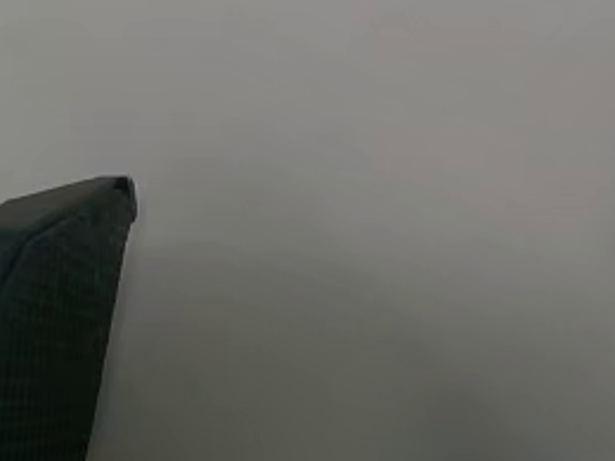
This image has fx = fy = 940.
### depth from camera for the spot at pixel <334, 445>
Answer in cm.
9 cm

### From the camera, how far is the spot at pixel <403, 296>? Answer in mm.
104 mm

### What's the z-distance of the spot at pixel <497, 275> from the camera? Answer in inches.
4 in

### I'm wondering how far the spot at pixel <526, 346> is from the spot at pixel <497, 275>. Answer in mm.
9 mm

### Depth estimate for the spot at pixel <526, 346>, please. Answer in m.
0.10 m

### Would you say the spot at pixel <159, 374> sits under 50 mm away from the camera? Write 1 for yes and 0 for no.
0

